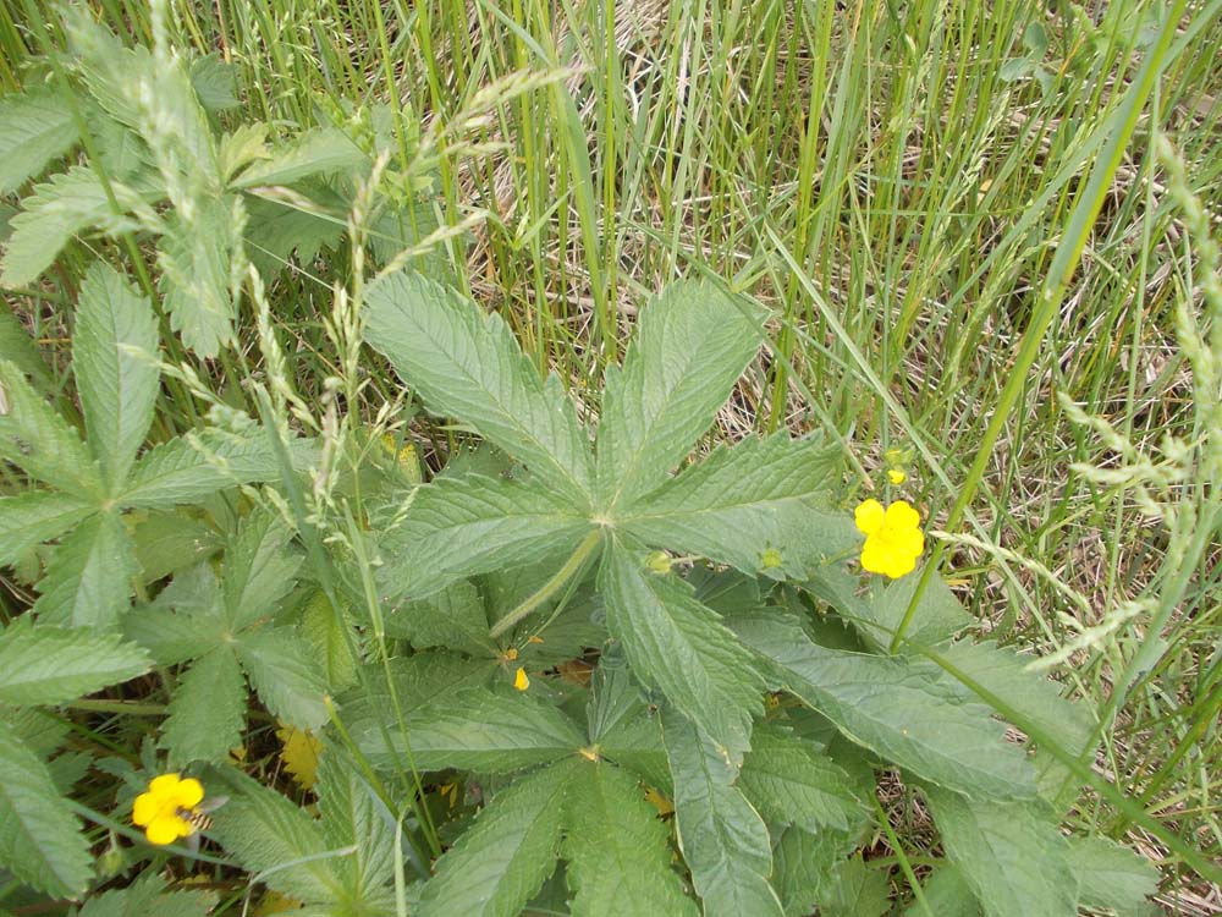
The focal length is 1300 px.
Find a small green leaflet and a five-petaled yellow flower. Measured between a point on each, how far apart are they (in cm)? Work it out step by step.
Small green leaflet: at (898, 712), depth ≈ 36.2 cm
Five-petaled yellow flower: at (890, 537), depth ≈ 35.7 cm
Gap across the image ≈ 4.9 cm
Depth gap = 36.2 − 35.7 = 0.5 cm
Straight-line distance = √(gap across the image² + depth gap²) = √(4.9² + 0.5²) = 4.9 cm
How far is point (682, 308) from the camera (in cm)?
38.7
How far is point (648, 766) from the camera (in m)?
0.368
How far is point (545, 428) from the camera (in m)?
0.374
